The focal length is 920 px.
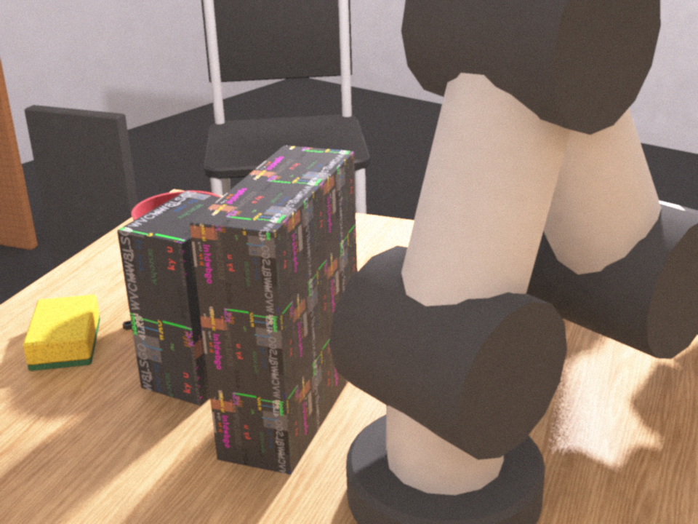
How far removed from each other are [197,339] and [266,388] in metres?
0.11

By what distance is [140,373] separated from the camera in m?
0.79

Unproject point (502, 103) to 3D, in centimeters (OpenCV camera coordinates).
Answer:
(8.9, -9.1, 53.3)

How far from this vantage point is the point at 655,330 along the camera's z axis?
2.066ft

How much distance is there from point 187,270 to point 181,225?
0.04 metres

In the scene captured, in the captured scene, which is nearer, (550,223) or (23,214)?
(550,223)

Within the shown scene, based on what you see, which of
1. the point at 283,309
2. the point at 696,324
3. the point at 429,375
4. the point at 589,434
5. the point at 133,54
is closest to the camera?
the point at 429,375

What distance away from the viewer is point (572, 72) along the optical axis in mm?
507

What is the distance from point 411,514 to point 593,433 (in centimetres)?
19.9

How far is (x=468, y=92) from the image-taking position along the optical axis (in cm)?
54.4

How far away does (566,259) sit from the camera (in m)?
0.65

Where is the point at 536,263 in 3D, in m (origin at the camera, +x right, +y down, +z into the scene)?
(0.137, 0.001, 0.675)

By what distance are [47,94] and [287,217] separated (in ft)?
11.58

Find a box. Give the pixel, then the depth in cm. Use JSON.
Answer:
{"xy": [275, 302], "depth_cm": 62.3}

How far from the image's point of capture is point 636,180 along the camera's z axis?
1.978ft

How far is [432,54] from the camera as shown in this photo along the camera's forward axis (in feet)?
1.83

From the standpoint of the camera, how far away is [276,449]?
2.231 feet

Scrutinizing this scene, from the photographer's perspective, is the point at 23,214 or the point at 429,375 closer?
the point at 429,375
